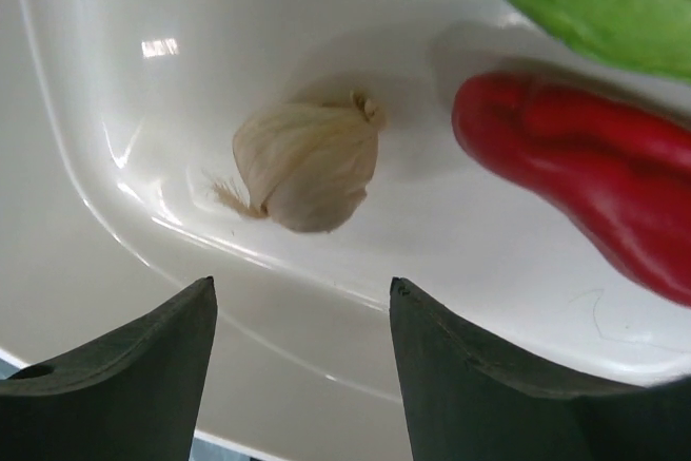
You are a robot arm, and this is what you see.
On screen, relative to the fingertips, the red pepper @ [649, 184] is higher.
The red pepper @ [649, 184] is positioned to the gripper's right.
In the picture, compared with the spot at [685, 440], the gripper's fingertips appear higher.
